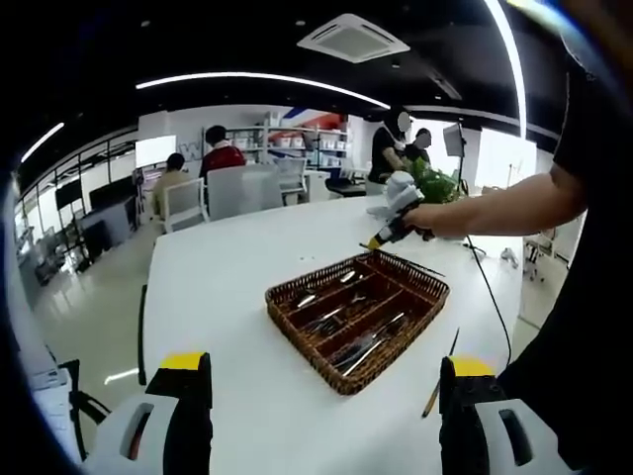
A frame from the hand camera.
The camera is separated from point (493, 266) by 636 millimetres.
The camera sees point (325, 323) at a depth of 390 millimetres.
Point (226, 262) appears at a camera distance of 575 millimetres.
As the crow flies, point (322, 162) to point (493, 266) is 5044 millimetres.
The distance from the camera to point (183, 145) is 3179 millimetres.
